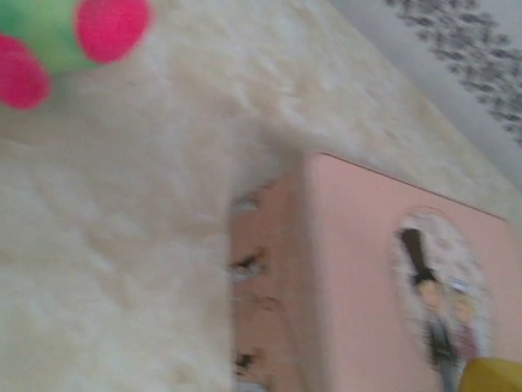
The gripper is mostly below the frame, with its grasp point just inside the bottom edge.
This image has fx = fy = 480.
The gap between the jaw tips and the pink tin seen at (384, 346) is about 19.6 cm.
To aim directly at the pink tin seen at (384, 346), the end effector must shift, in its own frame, down.
